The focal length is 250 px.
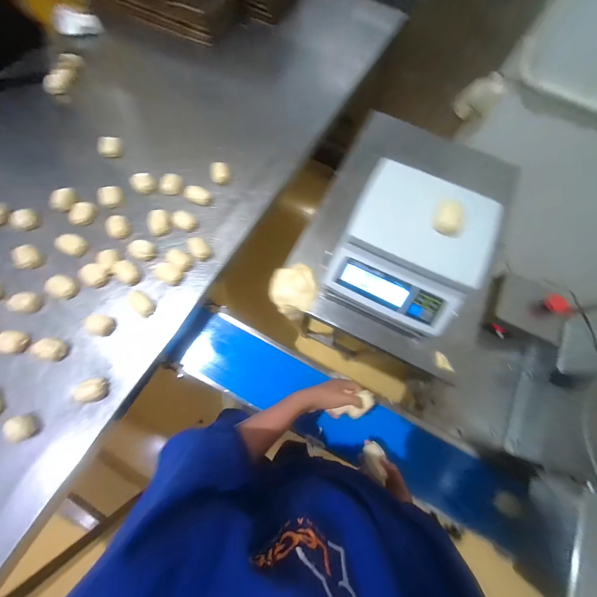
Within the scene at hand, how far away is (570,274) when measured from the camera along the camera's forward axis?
1.100 meters

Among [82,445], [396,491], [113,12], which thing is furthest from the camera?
[113,12]

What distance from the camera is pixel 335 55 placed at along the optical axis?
3.917 ft

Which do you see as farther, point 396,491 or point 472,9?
point 472,9

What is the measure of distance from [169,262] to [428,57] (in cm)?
135.5

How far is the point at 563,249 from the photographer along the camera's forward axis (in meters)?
1.053

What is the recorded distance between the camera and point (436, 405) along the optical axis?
67.7 centimetres

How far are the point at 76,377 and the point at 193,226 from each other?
428mm

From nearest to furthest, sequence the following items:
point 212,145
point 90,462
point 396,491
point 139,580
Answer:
point 139,580
point 396,491
point 212,145
point 90,462

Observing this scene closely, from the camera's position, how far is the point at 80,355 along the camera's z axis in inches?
22.02

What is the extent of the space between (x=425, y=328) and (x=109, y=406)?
66.8cm

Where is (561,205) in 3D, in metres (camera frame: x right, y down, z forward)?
(0.967, -0.342, 0.924)

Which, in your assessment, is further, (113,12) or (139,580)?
(113,12)

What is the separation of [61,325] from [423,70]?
5.271ft

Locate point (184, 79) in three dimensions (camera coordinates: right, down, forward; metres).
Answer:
(-0.330, -0.632, 0.725)

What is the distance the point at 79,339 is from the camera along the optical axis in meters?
0.569

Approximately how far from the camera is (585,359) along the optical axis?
0.676 meters

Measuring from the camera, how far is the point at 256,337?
0.682 meters

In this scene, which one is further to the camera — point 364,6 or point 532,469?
point 364,6

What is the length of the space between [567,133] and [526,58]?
0.340 meters

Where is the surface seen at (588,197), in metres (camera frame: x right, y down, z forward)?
(0.920, -0.319, 0.796)

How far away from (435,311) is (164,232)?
658 millimetres

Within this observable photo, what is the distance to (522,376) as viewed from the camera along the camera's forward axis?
2.268 feet
